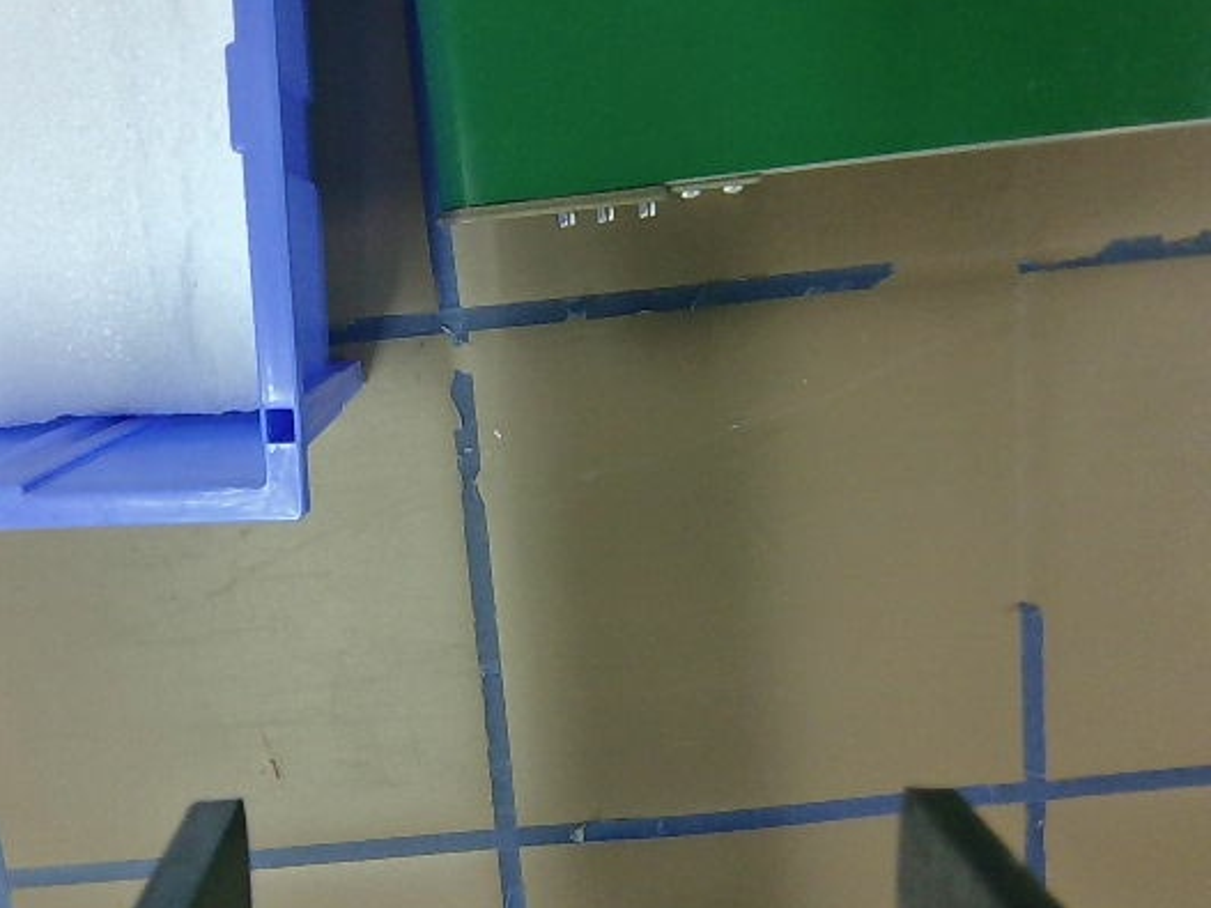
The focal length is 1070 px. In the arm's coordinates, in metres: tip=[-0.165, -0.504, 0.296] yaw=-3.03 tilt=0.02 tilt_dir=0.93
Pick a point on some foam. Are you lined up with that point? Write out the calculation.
Foam: at (49, 21)
Spot straight below the gripper: (523, 485)
Offset right in the picture ≈ -0.172 m
Offset up in the picture ≈ 0.185 m
Picture right, in the arm's axes = (cos(yaw), sin(yaw)) = (cos(-3.03), sin(-3.03)) = (-0.994, -0.111)
Picture up, in the arm's axes = (-sin(yaw), cos(yaw)) = (0.111, -0.994)
Move = offset right · picture right + offset up · picture up = -0.172 · (-0.994, -0.111) + 0.185 · (0.111, -0.994) = (0.192, -0.165) m
Target = tip + move = (-0.165, -0.504) + (0.192, -0.165) = (0.027, -0.669) m
Length of the move = √(0.192² + (-0.165)²) = 0.253 m
Lined up (within 0.02 m)? 0.253 ≥ 0.02, so no
